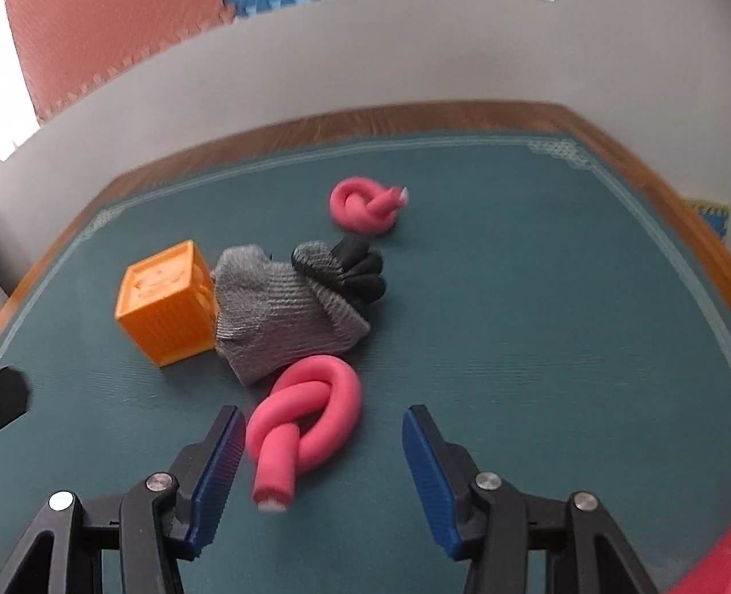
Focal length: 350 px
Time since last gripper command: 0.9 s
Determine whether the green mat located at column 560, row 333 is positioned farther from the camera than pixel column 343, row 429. yes
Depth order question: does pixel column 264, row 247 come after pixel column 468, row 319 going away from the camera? yes
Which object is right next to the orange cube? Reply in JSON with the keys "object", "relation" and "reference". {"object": "grey and black glove", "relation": "next to", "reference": "orange cube"}
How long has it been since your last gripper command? It has been 0.9 s since my last gripper command.
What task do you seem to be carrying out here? I seem to be picking up or sorting small objects on a table.
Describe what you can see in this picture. Two gripper fingers with blue pads reach over a dark green surface with a brown border, where two pink knotted pieces, an orange cube and a grey and black knitted item lie.
